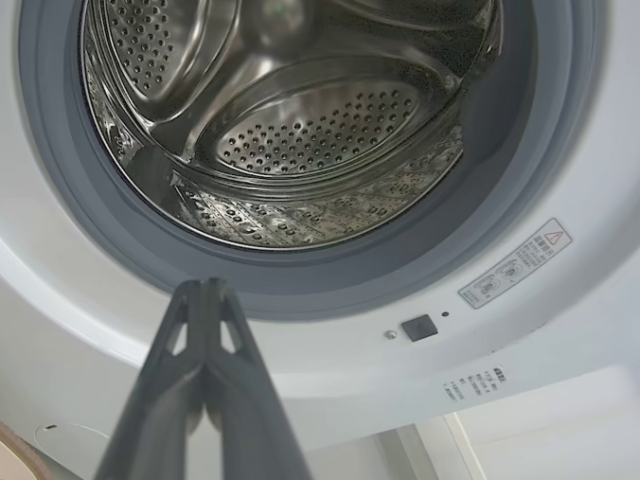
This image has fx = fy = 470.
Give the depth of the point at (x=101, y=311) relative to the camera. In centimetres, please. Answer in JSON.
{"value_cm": 38.2}
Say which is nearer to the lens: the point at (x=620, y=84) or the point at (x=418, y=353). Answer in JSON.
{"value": "point at (x=620, y=84)"}
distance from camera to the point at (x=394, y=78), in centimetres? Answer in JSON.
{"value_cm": 68.6}
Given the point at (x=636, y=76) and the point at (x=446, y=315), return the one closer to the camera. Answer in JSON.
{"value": "point at (x=636, y=76)"}
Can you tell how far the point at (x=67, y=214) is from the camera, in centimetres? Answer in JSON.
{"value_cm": 32.9}
